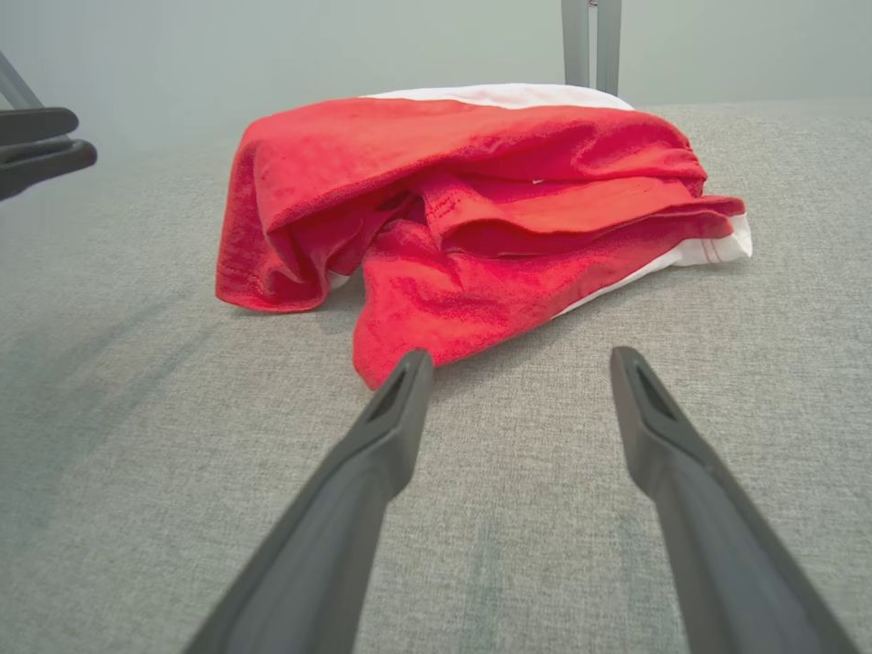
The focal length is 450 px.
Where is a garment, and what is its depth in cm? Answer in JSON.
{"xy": [468, 199], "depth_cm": 17.9}
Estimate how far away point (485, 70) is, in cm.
66.2
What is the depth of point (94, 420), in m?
0.21
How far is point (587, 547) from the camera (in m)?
0.15
